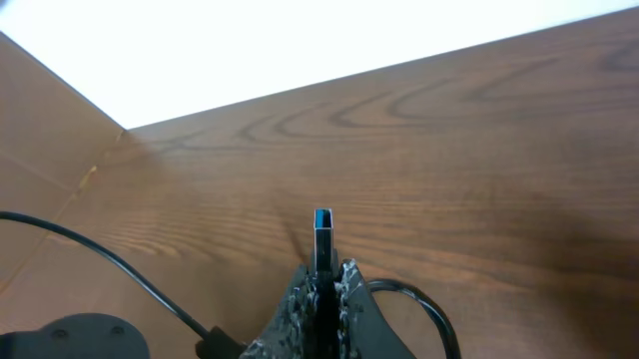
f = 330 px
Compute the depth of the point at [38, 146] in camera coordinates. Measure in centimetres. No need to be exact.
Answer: Approx. 77 cm.
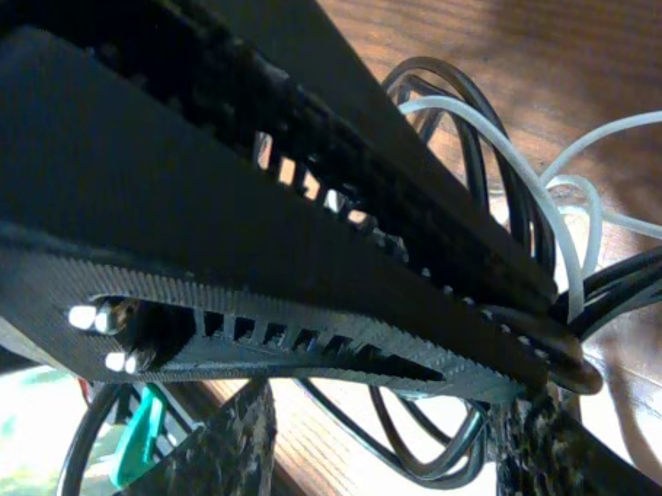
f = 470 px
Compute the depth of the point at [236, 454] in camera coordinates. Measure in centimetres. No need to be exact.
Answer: Approx. 7 cm.
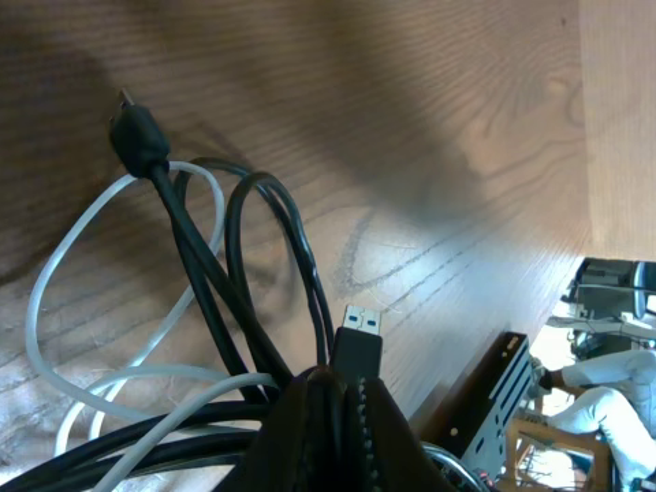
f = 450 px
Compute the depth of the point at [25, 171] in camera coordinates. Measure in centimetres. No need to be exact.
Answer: Approx. 15 cm.
